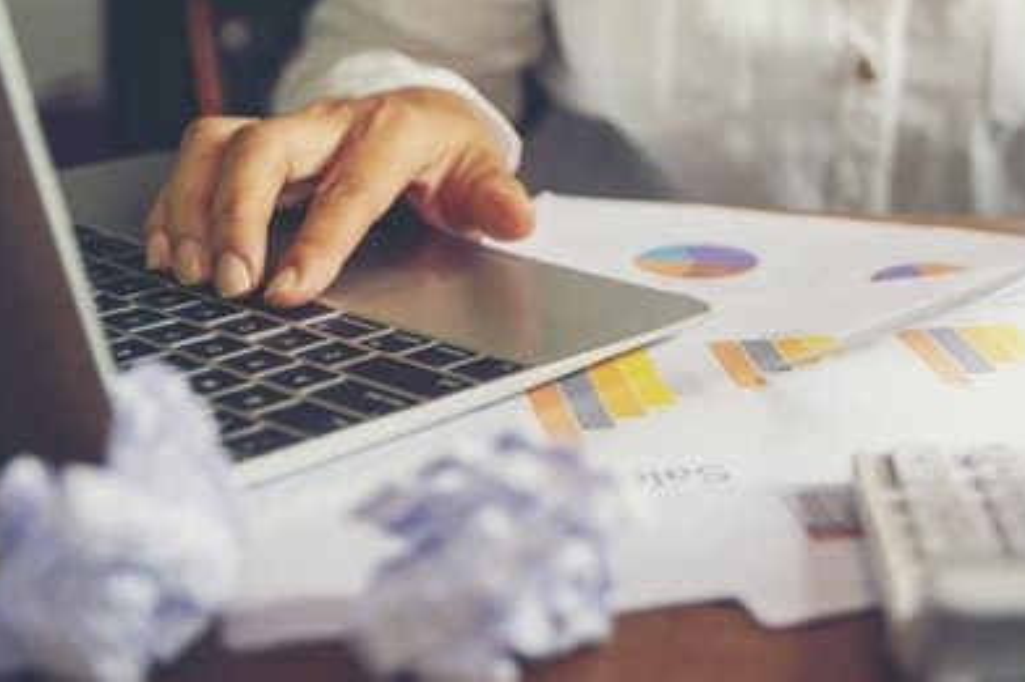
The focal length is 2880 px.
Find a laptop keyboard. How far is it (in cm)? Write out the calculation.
Position in the image: (270, 351)
Edge pixels: (92, 299), (511, 372)
Apparent size = √((511 - 92)² + (372 - 299)²) = 425 px
Physical size ≈ 13.2 cm
Distance from the camera = focal length · physical size / apparent size = 2880 · 13.2 / 425 = 89.4 cm
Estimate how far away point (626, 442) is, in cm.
86.5
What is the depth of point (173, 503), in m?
0.709
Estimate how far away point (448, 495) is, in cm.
71.7
